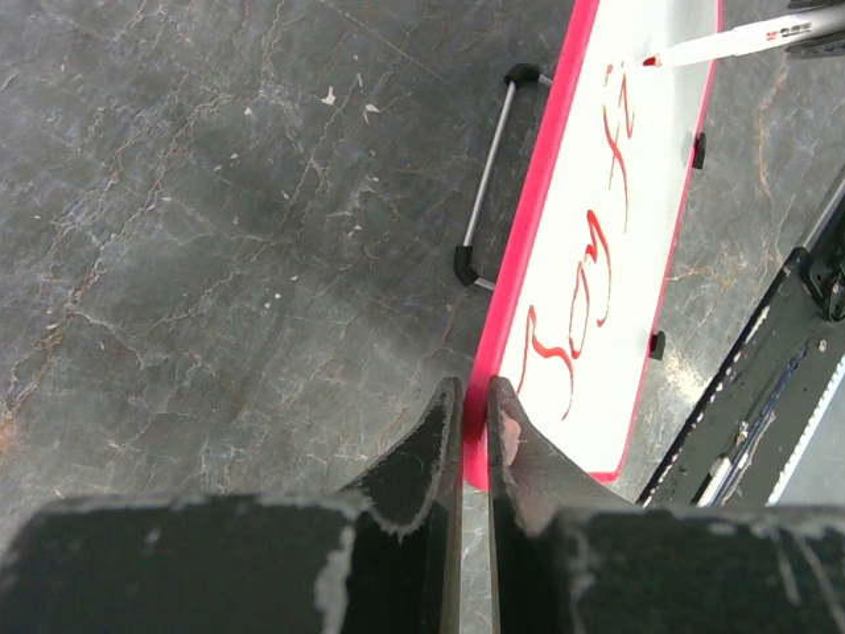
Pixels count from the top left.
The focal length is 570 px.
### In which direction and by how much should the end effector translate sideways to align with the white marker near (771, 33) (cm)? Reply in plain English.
The TCP must translate sideways to align with the white marker near (771, 33), by 10.4 centimetres to the right.

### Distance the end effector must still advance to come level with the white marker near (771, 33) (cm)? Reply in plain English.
Along the gripper's pointing direction, the white marker near (771, 33) lies ahead of the fingertips by 12.3 centimetres.

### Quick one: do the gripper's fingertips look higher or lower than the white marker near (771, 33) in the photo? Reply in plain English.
In the photo, the gripper's fingertips appear lower than the white marker near (771, 33).

